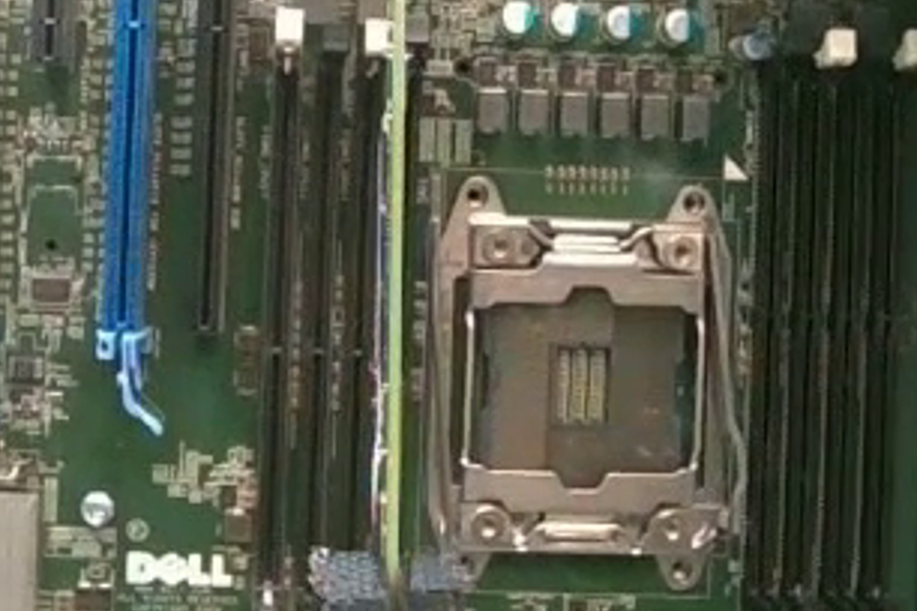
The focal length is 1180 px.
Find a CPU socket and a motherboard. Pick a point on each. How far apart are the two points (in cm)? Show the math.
CPU socket: pixel (576, 438), depth ≈ 30.2 cm
Motherboard: pixel (235, 220), depth ≈ 30.3 cm
Difference in the image plane ≈ 10.4 cm
Depth difference = 30.3 − 30.2 = 0.1 cm
Straight-line distance = √(difference in the image plane² + depth difference²) = √(10.4² + 0.1²) = 10.4 cm
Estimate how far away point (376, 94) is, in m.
0.301
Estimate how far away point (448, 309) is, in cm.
30.2
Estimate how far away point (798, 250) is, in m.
0.306
